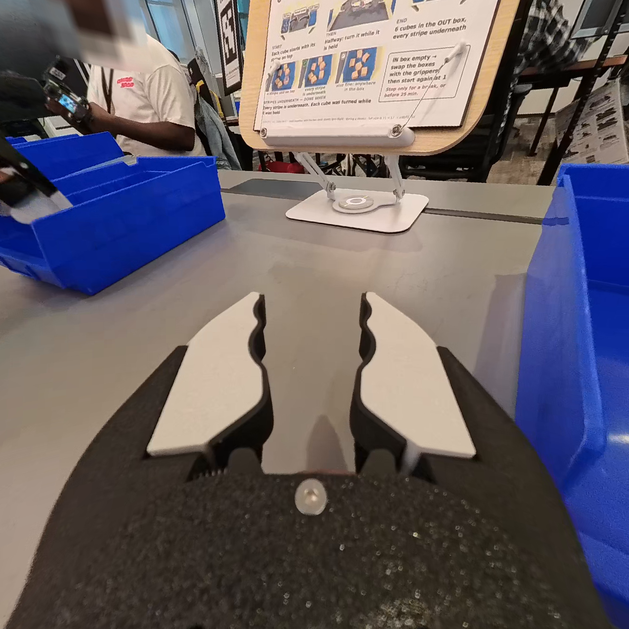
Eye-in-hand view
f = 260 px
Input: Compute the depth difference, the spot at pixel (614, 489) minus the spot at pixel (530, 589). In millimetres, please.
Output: 102
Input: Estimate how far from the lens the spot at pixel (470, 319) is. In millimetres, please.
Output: 247
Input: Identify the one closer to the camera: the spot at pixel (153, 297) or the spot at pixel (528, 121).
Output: spot at pixel (153, 297)
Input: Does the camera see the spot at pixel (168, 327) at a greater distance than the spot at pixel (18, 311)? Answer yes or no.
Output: No.
